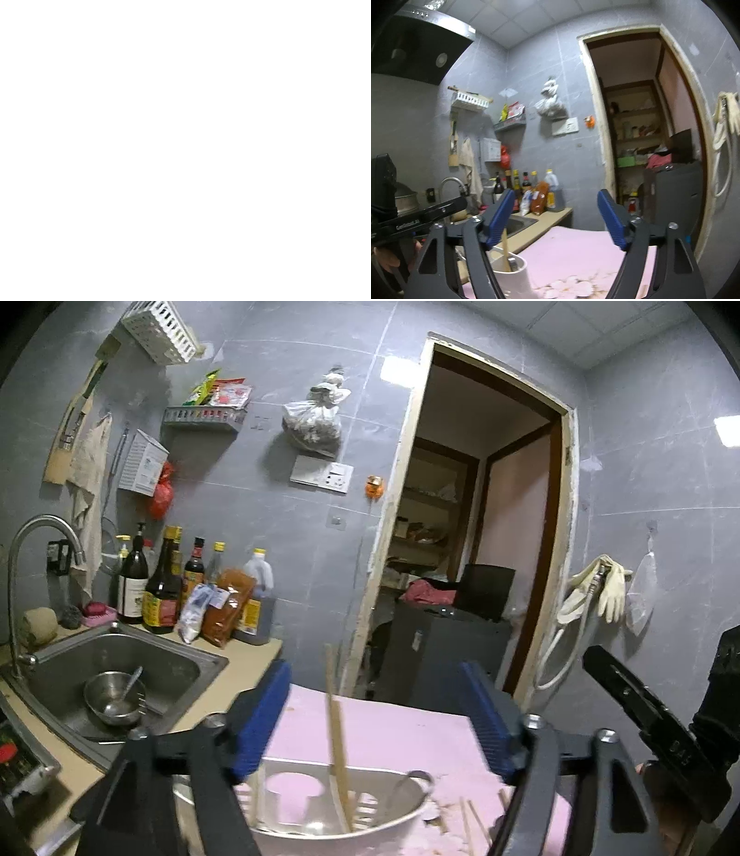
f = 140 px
Prompt: what is distance of the spot at pixel (633, 128) to the camera
(A) 6684 mm
(B) 3456 mm
(C) 1787 mm
Response: C

Prompt: Report the depth value at the spot at pixel (542, 84).
(A) 460 mm
(B) 956 mm
Response: B

Prompt: Give the depth of the spot at pixel (517, 218) relative to the camera.
(A) 703 mm
(B) 1184 mm
Response: A

Prompt: How much extra distance from the camera does the spot at pixel (608, 125) have compared with the pink floral-patterned worktop at pixel (579, 253)?
(A) 452 mm
(B) 3057 mm
(C) 854 mm
(D) 1616 mm
Response: A

Prompt: Based on this photo, what's the distance between the pink floral-patterned worktop at pixel (579, 253) and the spot at pixel (620, 244)?
(A) 1371 mm
(B) 2653 mm
(C) 708 mm
(D) 366 mm
Response: D

Prompt: What's the 3D distance the spot at pixel (633, 128) to the spot at pixel (538, 42)?
(A) 2313 mm
(B) 1167 mm
(C) 1643 mm
(D) 3256 mm
Response: C

Prompt: Quick one: depth of the spot at pixel (538, 42)?
(A) 509 mm
(B) 2006 mm
(C) 1010 mm
(D) 256 mm
Response: C

Prompt: What's the camera's distance to the spot at pixel (620, 244)?
(A) 28 mm
(B) 70 mm
(C) 110 mm
(D) 45 mm
Response: B

